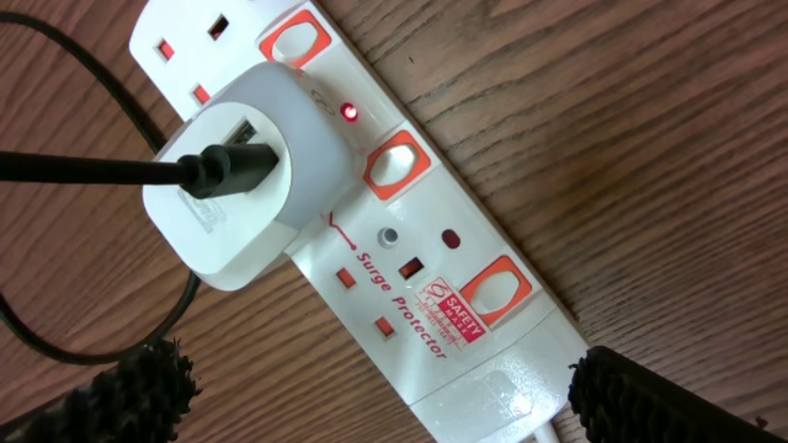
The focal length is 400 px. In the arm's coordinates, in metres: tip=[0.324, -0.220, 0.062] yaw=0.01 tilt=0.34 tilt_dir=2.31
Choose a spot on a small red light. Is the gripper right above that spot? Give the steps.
Small red light: pixel (349, 110)
Going straight down, the gripper lands at: (420, 298)
Gap right in the image ≈ -0.025 m
Gap up in the image ≈ 0.064 m
Image right, in the arm's axes = (cos(yaw), sin(yaw)) = (cos(0.01), sin(0.01)) = (1.000, 0.010)
Image up, in the arm's axes = (-sin(yaw), cos(yaw)) = (-0.010, 1.000)
Move = gap right × image right + gap up × image up = -0.025 × (1.000, 0.010) + 0.064 × (-0.010, 1.000) = (-0.026, 0.064) m
Target = tip + move = (0.324, -0.220) + (-0.026, 0.064) = (0.298, -0.156) m
Distance to move = √((-0.026)² + 0.064²) = 0.069 m
Lined up (within 0.02 m)? 0.069 ≥ 0.02, so no
